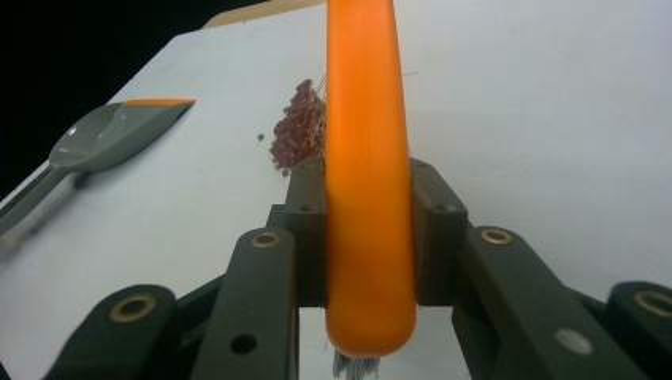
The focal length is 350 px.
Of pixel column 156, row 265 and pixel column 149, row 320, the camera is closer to pixel column 149, row 320.
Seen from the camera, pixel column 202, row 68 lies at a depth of 49.3 centimetres.
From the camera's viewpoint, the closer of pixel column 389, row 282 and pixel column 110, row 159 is pixel column 389, row 282.
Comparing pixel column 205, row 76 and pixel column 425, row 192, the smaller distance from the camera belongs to pixel column 425, row 192.
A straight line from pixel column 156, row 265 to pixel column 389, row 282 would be 24.5 centimetres long.
